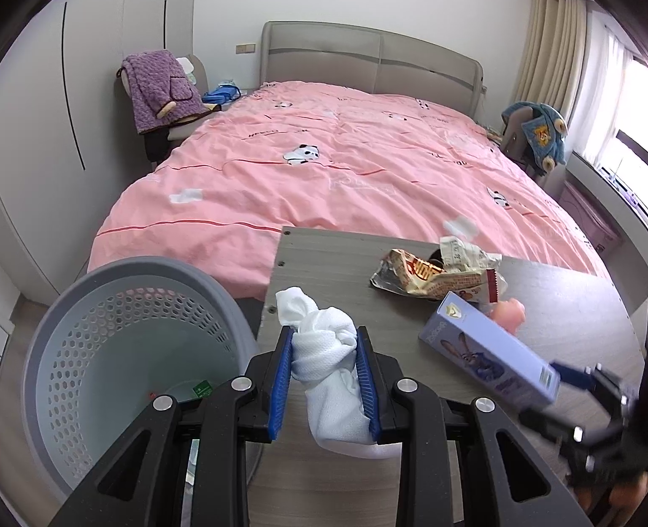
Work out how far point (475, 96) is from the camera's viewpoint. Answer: approx. 1.654 m
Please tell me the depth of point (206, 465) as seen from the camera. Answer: approx. 0.042 m
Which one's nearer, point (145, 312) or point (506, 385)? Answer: point (506, 385)
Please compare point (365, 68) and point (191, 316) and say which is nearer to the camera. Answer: point (191, 316)
